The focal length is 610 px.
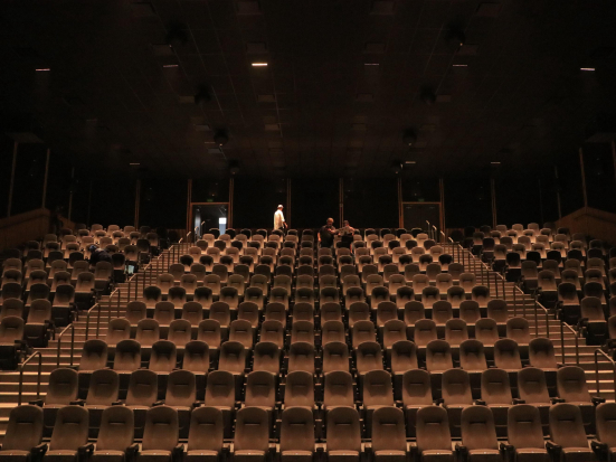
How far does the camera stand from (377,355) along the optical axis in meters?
7.31

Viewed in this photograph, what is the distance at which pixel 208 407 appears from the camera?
606cm

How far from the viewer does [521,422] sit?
6.00 metres

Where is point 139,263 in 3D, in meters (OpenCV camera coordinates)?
(-3.33, 0.64, 12.10)

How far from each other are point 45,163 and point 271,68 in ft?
26.3

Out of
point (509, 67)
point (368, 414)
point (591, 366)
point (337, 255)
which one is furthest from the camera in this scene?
point (337, 255)

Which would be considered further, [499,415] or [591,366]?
[591,366]

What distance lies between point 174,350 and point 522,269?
20.1 ft

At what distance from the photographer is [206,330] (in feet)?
25.8

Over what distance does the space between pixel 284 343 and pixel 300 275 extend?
6.79 feet

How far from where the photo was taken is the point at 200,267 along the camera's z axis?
10475 millimetres

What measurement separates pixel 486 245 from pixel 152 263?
6.92 m

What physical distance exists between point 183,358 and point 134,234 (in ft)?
25.9

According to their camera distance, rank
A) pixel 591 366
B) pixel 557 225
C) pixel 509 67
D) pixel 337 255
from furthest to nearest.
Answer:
pixel 557 225
pixel 337 255
pixel 509 67
pixel 591 366

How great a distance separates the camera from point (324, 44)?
9.10 metres

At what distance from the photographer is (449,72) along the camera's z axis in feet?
33.3

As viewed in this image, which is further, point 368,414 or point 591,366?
point 591,366

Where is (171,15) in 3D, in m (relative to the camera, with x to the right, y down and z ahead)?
(-1.86, -2.94, 8.35)

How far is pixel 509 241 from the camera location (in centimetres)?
1275

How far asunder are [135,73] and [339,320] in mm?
5474

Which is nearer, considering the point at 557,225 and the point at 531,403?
the point at 531,403

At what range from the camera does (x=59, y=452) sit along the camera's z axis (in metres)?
5.83

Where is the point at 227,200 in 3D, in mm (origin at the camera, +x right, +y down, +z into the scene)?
(-2397, -899, 18222)
